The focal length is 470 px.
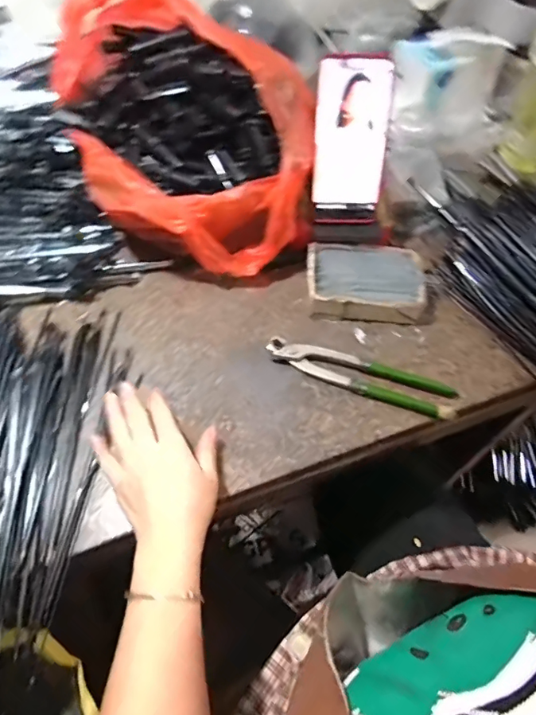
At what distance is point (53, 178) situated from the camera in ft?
1.90

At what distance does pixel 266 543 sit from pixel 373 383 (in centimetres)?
79.0

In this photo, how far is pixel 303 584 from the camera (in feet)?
3.67

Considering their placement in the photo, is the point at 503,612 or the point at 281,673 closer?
the point at 503,612

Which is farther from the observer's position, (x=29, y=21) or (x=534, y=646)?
(x=29, y=21)

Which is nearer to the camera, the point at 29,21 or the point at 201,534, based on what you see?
the point at 201,534

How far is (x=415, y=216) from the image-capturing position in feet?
2.02

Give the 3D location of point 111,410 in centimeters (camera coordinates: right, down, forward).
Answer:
(-14.1, 4.8, 42.9)

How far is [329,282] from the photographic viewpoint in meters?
0.54

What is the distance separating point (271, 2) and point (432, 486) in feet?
2.35

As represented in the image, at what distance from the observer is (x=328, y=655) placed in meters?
0.26

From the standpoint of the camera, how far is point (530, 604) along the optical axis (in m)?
0.26

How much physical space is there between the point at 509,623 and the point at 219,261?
418 mm

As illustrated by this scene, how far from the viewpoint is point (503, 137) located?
0.71 metres

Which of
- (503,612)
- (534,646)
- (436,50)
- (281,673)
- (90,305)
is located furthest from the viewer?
(436,50)

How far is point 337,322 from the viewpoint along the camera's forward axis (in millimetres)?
553

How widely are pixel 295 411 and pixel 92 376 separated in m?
0.22

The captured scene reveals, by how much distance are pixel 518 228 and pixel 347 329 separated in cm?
23.7

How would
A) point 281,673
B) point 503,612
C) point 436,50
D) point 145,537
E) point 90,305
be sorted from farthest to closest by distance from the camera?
point 436,50
point 90,305
point 281,673
point 145,537
point 503,612

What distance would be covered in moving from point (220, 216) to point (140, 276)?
134mm

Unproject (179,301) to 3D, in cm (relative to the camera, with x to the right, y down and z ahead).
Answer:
(-10.3, -6.5, 55.4)

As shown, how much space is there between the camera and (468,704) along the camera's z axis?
21.9cm

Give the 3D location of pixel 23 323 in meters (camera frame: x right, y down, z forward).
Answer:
(-0.273, -0.038, 0.529)
